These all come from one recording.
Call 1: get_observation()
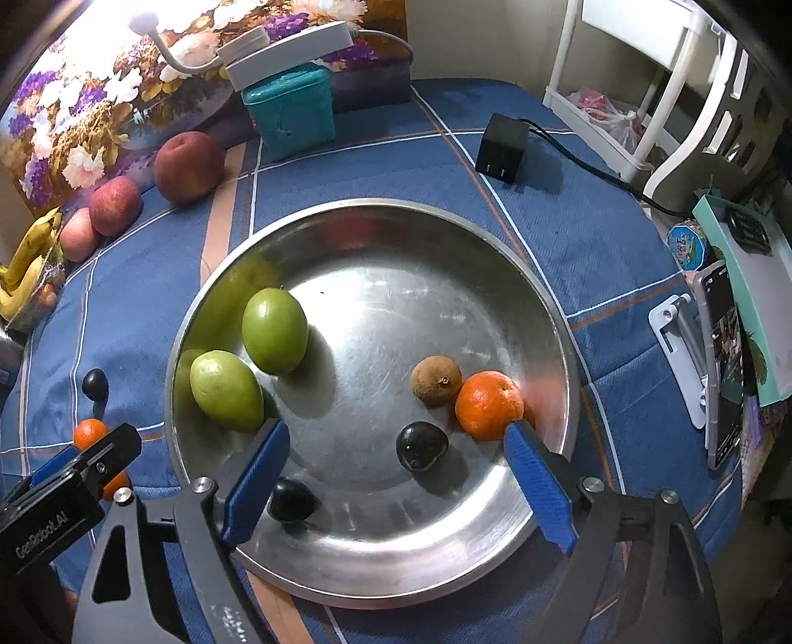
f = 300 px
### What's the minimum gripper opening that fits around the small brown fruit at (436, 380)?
27 mm.

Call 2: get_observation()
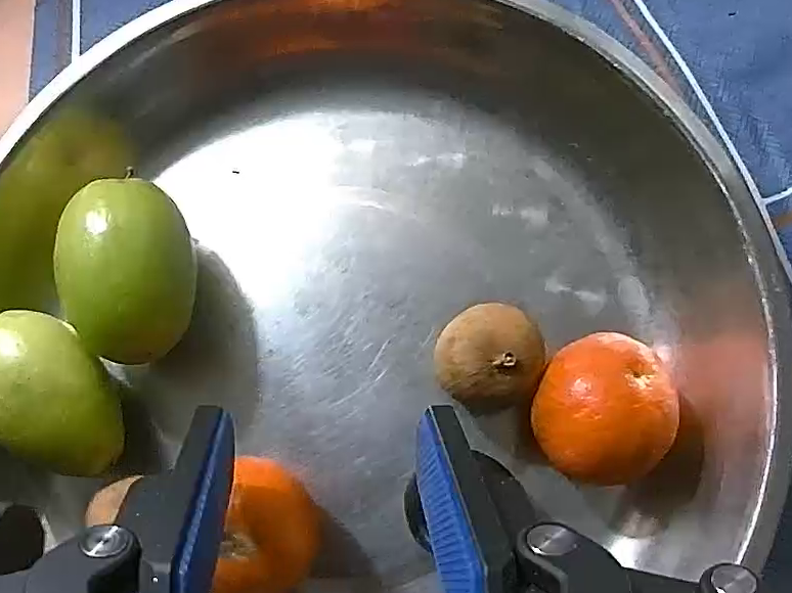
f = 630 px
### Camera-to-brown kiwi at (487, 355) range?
135 mm.

